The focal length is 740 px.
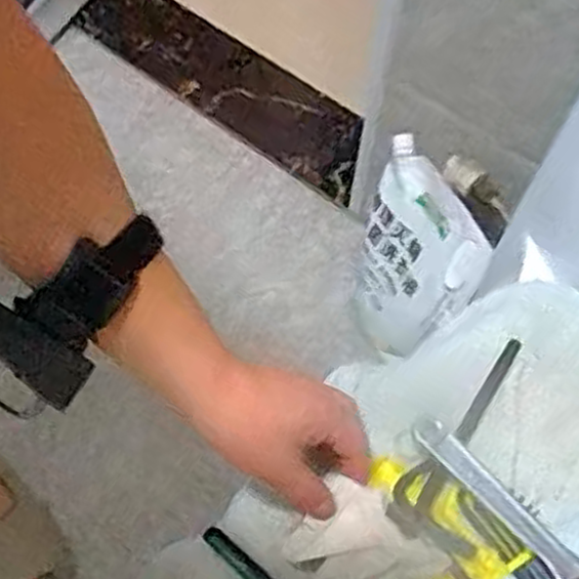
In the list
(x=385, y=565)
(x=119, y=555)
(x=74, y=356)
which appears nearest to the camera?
(x=74, y=356)

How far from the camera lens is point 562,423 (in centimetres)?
53.4

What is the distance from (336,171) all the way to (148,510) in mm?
592

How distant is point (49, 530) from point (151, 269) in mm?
620

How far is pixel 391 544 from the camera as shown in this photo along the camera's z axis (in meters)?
0.432

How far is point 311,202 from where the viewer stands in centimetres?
117.3

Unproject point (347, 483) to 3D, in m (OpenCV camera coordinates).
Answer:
(0.038, 0.126, 0.466)

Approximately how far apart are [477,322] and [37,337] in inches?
13.72

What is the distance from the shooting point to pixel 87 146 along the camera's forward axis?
36.8cm

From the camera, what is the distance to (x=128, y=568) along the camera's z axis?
2.801ft

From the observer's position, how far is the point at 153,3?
140.9 cm

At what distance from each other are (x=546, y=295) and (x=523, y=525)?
19.4 centimetres

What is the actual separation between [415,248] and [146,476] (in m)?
0.436

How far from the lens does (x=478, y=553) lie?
1.547ft

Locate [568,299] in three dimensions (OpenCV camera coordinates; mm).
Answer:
(211, 13, 591)

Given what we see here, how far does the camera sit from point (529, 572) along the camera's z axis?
0.471 metres

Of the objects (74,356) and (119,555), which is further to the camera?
(119,555)

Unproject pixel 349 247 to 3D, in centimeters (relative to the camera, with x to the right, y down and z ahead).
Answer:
(8.5, -5.2, 111.5)

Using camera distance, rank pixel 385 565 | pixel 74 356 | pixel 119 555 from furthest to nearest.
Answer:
pixel 119 555 > pixel 385 565 > pixel 74 356

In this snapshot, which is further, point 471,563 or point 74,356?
point 471,563

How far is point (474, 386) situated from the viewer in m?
0.561

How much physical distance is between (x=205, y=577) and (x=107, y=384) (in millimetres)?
289
